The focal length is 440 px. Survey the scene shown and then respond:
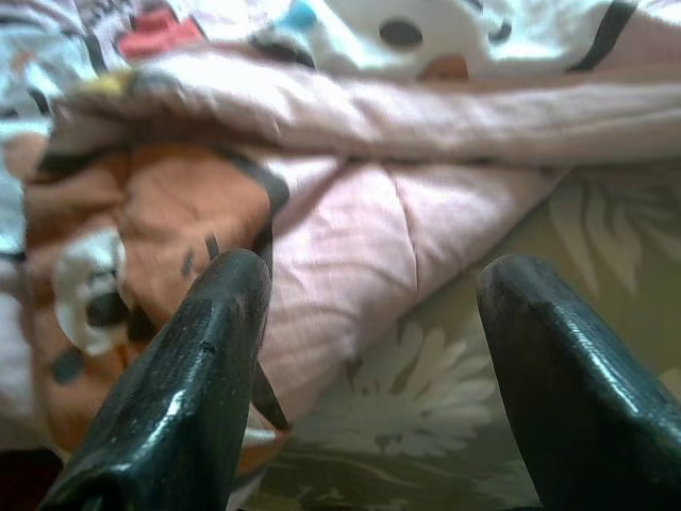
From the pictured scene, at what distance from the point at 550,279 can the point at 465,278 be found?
14.0 centimetres

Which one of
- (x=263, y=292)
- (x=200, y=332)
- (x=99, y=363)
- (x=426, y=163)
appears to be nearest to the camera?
(x=200, y=332)

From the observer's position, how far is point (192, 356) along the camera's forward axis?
0.06 metres

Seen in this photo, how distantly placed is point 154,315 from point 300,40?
0.17 m

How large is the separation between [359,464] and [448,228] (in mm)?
159

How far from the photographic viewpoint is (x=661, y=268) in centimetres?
22.5

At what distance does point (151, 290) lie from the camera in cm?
17.0

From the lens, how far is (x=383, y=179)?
0.695 feet

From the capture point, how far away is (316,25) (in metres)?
0.25

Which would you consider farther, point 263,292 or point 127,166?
point 127,166

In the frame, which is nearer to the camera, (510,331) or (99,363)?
(510,331)

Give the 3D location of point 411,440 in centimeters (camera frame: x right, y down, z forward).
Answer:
(3.9, 9.9, 22.8)

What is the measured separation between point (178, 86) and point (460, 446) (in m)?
0.23

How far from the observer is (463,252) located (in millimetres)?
204

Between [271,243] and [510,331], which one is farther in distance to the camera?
[271,243]

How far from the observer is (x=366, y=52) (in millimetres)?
241

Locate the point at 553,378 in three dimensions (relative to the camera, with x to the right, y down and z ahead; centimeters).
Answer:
(3.4, 1.9, 6.7)

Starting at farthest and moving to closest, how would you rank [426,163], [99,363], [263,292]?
1. [426,163]
2. [99,363]
3. [263,292]

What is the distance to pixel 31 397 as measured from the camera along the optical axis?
185mm

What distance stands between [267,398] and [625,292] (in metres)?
0.19

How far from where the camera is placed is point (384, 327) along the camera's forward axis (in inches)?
7.48

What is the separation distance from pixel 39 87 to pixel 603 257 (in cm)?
34.1

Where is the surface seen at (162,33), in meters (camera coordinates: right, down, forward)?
(-0.128, -0.162, 0.310)
